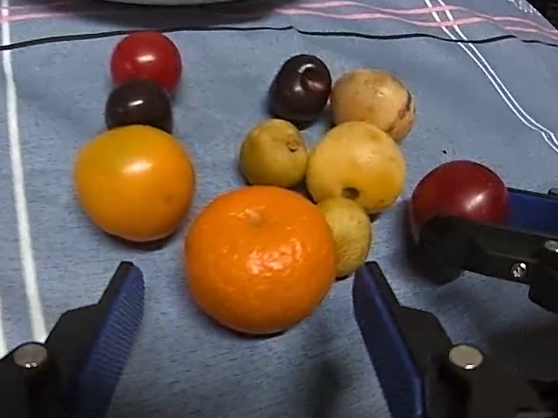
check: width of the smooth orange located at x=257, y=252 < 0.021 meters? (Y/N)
N.
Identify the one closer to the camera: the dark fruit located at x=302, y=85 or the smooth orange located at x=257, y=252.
smooth orange
